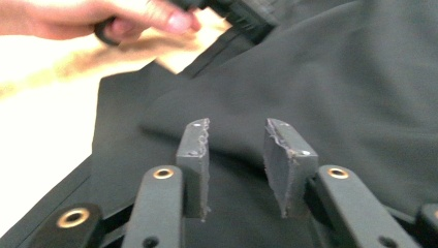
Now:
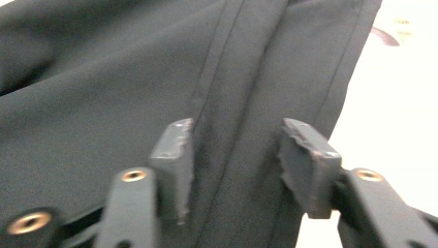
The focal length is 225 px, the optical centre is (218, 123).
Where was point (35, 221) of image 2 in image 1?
on the gripper
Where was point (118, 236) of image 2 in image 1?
on the gripper
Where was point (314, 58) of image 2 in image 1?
out of view
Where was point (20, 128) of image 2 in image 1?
[329, 32]
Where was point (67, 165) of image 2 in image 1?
[364, 58]
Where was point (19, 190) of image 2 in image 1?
[332, 65]
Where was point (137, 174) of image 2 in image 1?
on the gripper
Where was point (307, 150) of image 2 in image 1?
on the gripper
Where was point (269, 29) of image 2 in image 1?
out of view
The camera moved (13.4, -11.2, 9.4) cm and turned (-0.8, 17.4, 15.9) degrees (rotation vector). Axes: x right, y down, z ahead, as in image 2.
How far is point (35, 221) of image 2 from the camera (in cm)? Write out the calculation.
In image 1: it moves with the camera, so can't triangulate
Depth by eye ≈ 5.4 cm
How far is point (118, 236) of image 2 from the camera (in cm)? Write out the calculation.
In image 1: it moves with the camera, so can't triangulate
Depth by eye ≈ 4.8 cm
